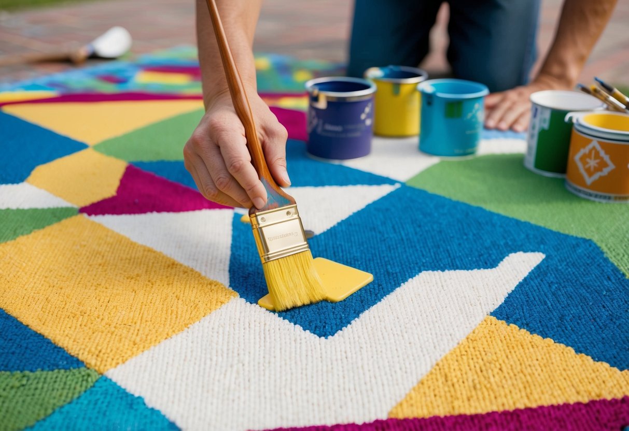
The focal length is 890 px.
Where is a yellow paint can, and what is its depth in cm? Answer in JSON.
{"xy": [396, 100], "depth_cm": 122.1}
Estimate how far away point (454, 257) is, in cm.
92.6
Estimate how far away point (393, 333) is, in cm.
82.4
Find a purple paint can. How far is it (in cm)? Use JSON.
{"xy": [340, 117], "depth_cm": 113.2}
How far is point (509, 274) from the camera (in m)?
0.897
